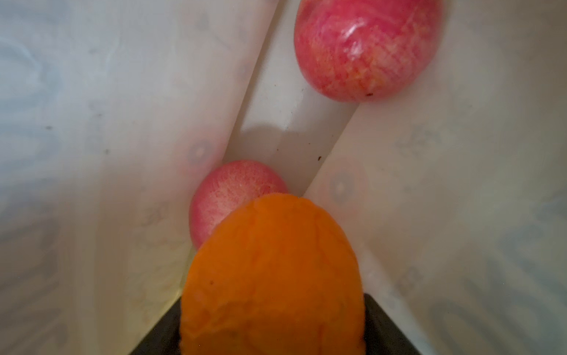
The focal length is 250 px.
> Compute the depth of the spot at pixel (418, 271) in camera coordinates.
Roughly 0.110 m from the viewpoint.
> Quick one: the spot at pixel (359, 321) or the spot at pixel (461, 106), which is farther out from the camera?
the spot at pixel (461, 106)
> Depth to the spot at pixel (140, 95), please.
It's about 0.089 m away.
